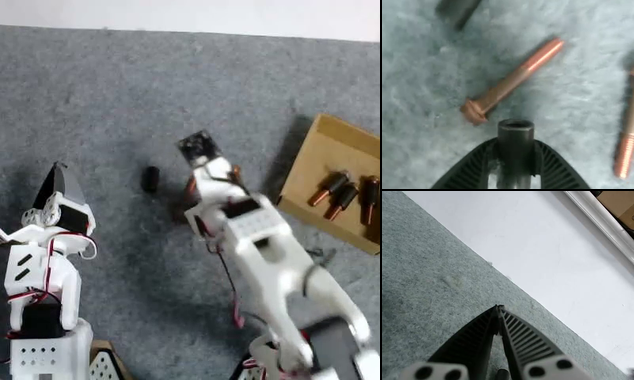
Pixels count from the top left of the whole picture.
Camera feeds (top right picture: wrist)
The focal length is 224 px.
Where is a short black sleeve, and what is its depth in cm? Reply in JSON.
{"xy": [515, 155], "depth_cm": 11.3}
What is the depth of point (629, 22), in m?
0.143
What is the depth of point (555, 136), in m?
0.143
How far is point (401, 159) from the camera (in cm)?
14.0
